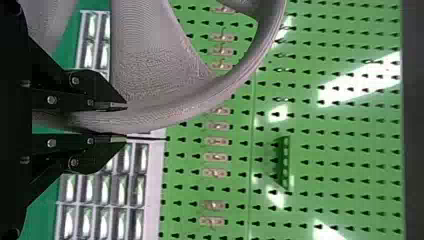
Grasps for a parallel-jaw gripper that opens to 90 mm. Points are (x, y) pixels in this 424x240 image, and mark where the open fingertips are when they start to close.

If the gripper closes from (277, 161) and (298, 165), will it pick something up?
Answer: Yes

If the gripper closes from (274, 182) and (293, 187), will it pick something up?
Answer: No

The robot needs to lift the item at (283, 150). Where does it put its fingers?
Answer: [[277, 167], [298, 157]]

